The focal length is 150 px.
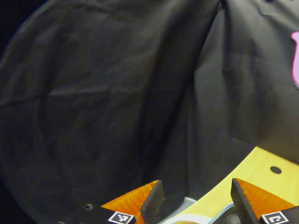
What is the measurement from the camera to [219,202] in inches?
10.25

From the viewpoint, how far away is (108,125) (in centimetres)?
44.3

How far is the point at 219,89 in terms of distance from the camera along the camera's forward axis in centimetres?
59.1

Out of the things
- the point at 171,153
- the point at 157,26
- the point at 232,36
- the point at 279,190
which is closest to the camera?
the point at 279,190

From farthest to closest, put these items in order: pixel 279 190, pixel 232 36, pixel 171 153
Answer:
pixel 171 153
pixel 232 36
pixel 279 190

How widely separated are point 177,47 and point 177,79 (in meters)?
0.147

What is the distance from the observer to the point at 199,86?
0.637 m

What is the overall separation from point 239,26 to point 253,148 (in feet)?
2.203

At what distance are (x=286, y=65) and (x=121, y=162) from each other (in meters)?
0.772

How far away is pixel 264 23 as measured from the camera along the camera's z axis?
0.360 m

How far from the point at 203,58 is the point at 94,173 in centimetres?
69.9

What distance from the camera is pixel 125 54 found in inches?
15.81

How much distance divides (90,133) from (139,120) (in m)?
0.179

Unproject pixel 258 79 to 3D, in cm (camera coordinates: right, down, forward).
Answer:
(43.1, -16.7, 45.8)

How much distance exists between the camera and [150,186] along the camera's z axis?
0.120 m

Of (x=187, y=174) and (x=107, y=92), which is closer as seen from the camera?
(x=107, y=92)

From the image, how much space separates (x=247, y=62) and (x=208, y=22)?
29.0 centimetres

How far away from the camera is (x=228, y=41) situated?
525 millimetres

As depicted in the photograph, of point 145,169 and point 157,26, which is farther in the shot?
point 145,169

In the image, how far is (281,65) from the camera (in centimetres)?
35.9

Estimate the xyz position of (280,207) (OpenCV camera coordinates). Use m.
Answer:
(0.079, 0.074, 0.045)

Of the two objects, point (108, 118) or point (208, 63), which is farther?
point (208, 63)

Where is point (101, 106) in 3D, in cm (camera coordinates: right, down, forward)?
(-14.3, -2.1, 41.4)
